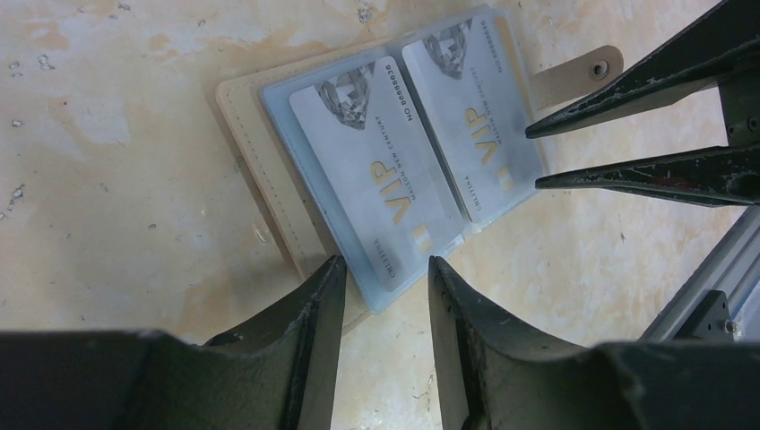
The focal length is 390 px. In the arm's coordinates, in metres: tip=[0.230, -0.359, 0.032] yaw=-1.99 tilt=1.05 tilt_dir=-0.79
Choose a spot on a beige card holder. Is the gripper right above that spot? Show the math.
Beige card holder: pixel (309, 244)
Going straight down, the gripper lands at: (376, 264)
Error right in the picture: about -0.024 m
Error up in the picture: about 0.008 m
Picture right, in the arm's axes = (cos(yaw), sin(yaw)) = (cos(-1.99), sin(-1.99)) = (-0.407, -0.913)
Picture up, in the arm's axes = (-sin(yaw), cos(yaw)) = (0.913, -0.407)
Move = error right * picture right + error up * picture up = -0.024 * (-0.407, -0.913) + 0.008 * (0.913, -0.407) = (0.017, 0.019) m
New position = tip + move = (0.230, -0.359) + (0.017, 0.019) = (0.247, -0.340) m
Distance to move = sqrt(0.017^2 + 0.019^2) = 0.025 m
Lined up (within 0.02 m)? 0.025 >= 0.02, so no
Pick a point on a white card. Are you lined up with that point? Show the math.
White card: pixel (357, 116)
Going straight down, the gripper lands at: (376, 264)
Error right in the picture: about -0.010 m
Error up in the picture: about 0.058 m
Picture right, in the arm's axes = (cos(yaw), sin(yaw)) = (cos(-1.99), sin(-1.99)) = (-0.407, -0.913)
Picture up, in the arm's axes = (-sin(yaw), cos(yaw)) = (0.913, -0.407)
Move = error right * picture right + error up * picture up = -0.010 * (-0.407, -0.913) + 0.058 * (0.913, -0.407) = (0.057, -0.014) m
New position = tip + move = (0.230, -0.359) + (0.057, -0.014) = (0.287, -0.373) m
Distance to move = sqrt(0.057^2 + (-0.014)^2) = 0.059 m
Lined up (within 0.02 m)? 0.059 >= 0.02, so no
